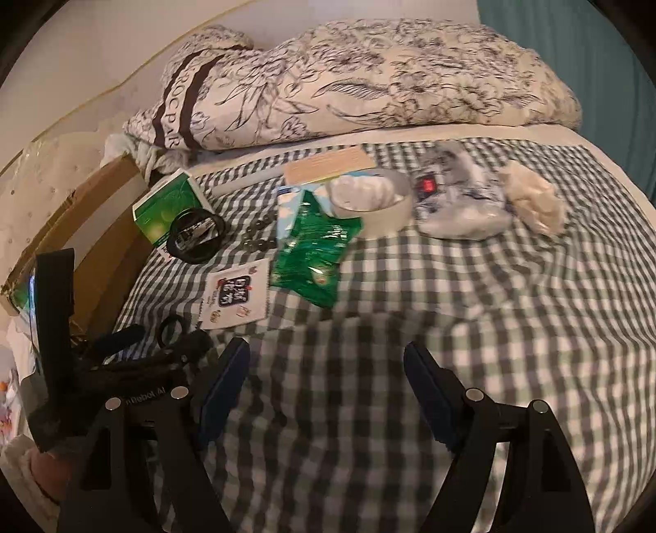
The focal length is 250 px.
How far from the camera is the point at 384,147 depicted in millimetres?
343

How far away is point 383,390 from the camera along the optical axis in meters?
0.137

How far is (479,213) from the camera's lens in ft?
0.567

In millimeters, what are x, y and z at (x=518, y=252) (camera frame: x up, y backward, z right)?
(20, -175, 165)

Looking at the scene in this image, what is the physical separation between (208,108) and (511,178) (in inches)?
20.69

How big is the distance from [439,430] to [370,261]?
0.153 metres

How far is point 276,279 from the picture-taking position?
0.209 m

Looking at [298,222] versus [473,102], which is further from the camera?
[473,102]

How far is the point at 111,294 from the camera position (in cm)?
23.1

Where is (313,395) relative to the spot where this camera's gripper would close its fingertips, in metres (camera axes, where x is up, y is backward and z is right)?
(-0.036, -0.013, -0.010)

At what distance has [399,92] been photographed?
1.143 feet

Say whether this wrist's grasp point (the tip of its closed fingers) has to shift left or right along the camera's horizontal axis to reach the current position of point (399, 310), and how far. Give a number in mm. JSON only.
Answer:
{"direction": "right", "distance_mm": 48}

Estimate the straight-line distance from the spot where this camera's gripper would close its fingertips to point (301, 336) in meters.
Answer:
0.042

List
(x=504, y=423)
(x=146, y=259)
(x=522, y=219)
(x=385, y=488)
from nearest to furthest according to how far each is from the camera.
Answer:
(x=504, y=423) → (x=385, y=488) → (x=522, y=219) → (x=146, y=259)

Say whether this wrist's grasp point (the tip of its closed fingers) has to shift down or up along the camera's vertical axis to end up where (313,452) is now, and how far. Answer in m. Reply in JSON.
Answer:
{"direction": "down", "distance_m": 0.066}

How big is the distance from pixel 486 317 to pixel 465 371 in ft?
0.138

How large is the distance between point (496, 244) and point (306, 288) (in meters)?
0.170

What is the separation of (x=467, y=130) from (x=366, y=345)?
0.434 m

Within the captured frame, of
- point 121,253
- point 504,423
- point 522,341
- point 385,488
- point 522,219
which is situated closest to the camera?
point 504,423

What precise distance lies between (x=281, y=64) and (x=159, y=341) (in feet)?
1.695

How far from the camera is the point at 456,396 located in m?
0.072

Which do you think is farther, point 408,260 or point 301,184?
point 301,184

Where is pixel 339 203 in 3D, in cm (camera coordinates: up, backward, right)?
(6.6, -22.4, 1.0)

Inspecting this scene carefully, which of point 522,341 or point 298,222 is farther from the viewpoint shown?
point 298,222

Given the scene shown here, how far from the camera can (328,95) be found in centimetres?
36.6

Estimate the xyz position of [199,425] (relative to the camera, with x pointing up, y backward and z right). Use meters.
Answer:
(-0.047, -0.062, -0.040)

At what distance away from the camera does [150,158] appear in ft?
1.704
